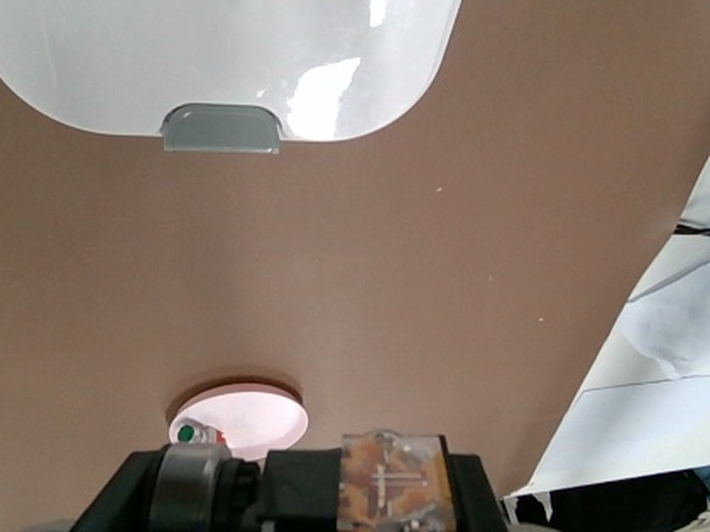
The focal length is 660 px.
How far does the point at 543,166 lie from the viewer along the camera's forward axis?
641mm

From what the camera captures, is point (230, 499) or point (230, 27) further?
point (230, 27)

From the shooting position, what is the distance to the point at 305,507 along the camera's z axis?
5.03 inches

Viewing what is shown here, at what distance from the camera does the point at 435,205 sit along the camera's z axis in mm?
654

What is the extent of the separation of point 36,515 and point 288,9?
0.953m

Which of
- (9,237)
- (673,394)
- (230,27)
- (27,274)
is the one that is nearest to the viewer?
(230,27)

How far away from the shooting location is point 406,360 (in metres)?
0.854

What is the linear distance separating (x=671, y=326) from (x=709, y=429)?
458mm

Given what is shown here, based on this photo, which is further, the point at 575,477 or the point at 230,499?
the point at 575,477

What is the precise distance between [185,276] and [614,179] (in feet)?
1.477

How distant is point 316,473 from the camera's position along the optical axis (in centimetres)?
13.8

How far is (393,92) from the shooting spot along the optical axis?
1.201ft

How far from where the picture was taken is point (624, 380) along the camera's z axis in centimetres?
102.4

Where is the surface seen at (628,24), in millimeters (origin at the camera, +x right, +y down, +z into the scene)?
(225, -200, 538)

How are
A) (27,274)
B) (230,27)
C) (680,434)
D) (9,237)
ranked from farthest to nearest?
(680,434) > (27,274) > (9,237) > (230,27)

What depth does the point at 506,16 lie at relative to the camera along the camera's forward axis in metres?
0.513

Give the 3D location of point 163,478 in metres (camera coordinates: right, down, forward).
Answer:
(-0.040, 0.044, 0.136)

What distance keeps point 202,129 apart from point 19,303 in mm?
403

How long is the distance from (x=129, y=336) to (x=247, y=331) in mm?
129

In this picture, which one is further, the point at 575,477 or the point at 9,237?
the point at 575,477

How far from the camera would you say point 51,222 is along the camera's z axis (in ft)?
1.897

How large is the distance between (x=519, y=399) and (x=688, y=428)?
0.444m

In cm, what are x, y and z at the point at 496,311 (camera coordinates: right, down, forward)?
(17.3, 5.6, 80.9)
